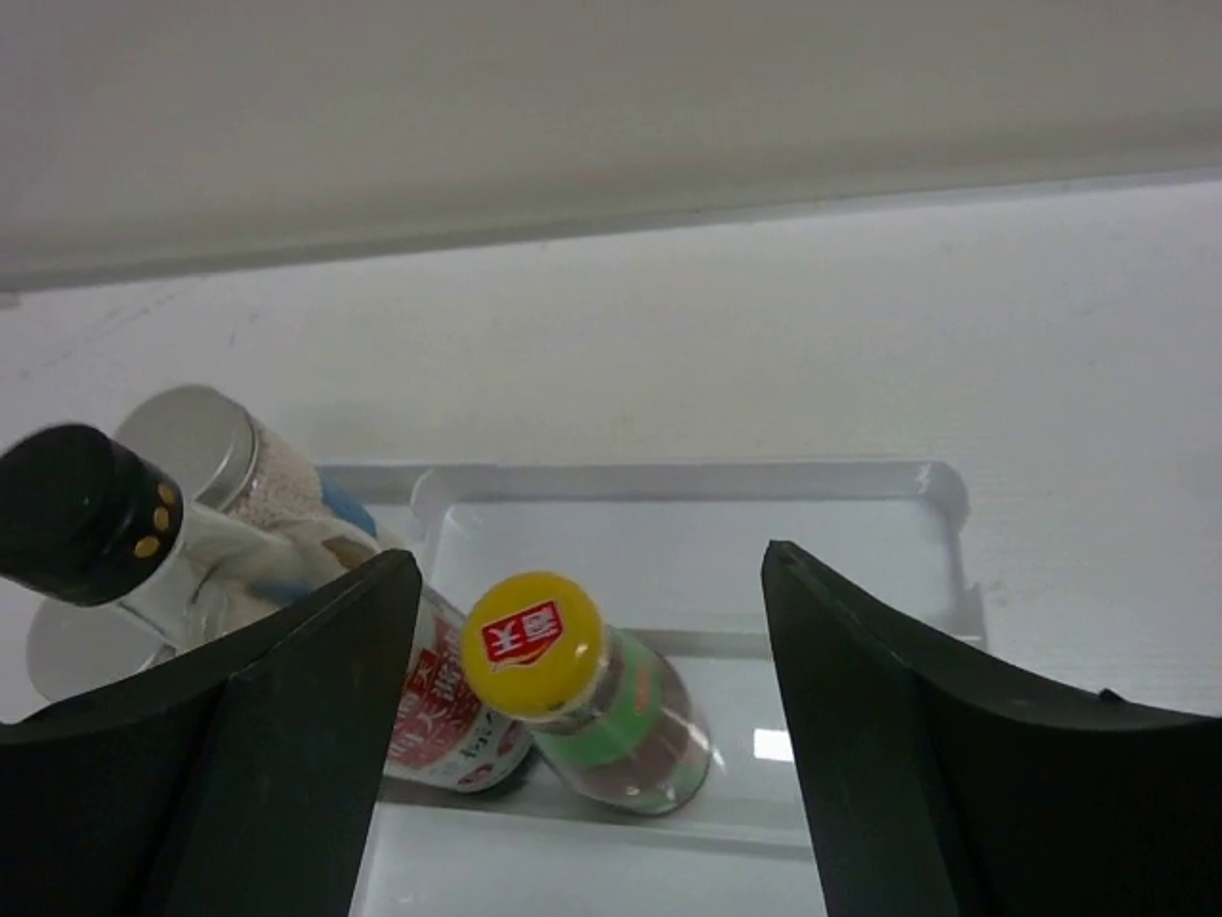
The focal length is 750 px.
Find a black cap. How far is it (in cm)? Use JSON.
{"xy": [90, 516], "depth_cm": 14.4}
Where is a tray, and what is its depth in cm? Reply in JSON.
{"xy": [663, 543], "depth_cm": 37.9}
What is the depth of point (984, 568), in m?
0.344
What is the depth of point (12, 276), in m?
0.627
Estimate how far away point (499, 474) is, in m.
0.386
